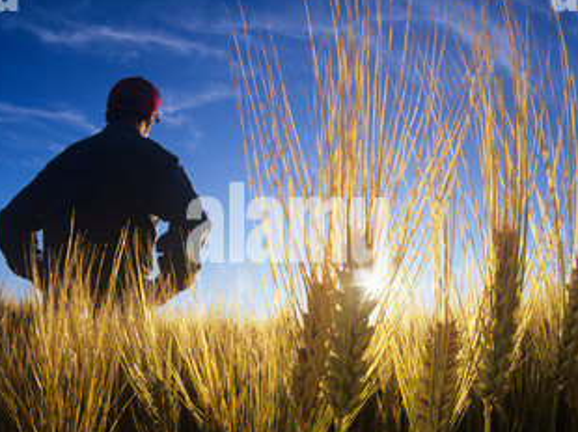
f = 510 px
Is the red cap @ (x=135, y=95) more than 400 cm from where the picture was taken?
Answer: Nope.
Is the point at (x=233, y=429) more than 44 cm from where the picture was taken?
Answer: Yep.
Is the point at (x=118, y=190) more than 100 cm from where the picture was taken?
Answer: Yep.
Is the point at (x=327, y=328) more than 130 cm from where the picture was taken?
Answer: Nope.
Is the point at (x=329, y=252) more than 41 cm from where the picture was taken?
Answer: Yep.
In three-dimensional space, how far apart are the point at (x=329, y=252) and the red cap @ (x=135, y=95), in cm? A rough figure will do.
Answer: 154 cm.
